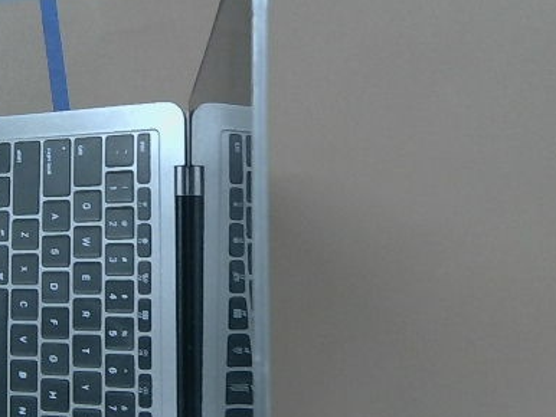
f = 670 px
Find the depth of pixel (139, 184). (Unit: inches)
Roughly 14.1 inches.
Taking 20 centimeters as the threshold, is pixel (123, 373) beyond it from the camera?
Yes.
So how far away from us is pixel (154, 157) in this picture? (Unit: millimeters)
Roughly 358 millimeters.
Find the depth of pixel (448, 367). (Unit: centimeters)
Roughly 44.0 centimeters.
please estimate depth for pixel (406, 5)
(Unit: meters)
Roughly 0.445 meters.
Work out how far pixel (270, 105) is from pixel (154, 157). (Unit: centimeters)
Roughly 10.3 centimeters.
